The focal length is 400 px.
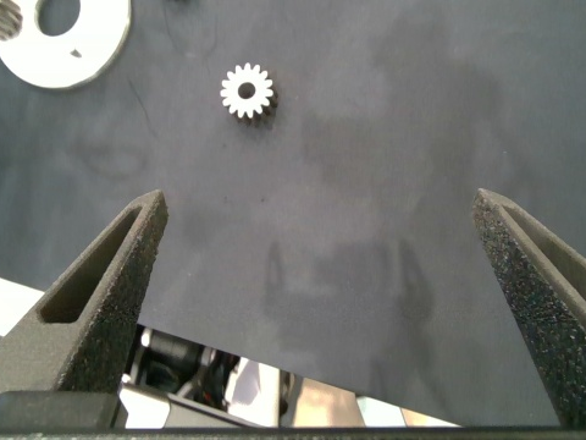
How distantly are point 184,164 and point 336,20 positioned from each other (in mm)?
173

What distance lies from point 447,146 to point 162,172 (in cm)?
23.4

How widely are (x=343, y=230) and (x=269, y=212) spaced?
6.2cm

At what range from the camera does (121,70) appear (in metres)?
0.349

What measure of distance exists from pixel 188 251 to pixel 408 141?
0.658ft

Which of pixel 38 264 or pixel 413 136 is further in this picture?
pixel 38 264

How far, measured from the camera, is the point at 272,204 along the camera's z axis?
326mm

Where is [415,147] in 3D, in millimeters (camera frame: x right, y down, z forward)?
(96, -57, 313)

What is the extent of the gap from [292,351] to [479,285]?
15.3 cm

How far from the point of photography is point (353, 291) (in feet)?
1.033

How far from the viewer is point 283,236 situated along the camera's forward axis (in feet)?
1.063

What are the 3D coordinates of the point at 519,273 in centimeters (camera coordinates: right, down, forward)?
(5.7, 1.3, 10.1)

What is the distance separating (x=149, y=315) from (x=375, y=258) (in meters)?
0.196

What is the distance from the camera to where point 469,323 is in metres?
0.302

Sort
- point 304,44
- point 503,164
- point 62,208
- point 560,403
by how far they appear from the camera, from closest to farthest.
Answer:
point 560,403 < point 503,164 < point 304,44 < point 62,208

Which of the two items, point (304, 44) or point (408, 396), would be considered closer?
point (408, 396)

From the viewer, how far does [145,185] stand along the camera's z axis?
0.342 metres

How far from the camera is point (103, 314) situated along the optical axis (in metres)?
0.081

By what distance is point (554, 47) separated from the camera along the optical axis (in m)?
0.302

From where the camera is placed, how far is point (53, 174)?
1.163 feet

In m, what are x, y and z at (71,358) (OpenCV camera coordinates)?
(-0.040, 0.025, 0.069)

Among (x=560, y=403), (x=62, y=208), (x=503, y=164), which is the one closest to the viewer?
(x=560, y=403)
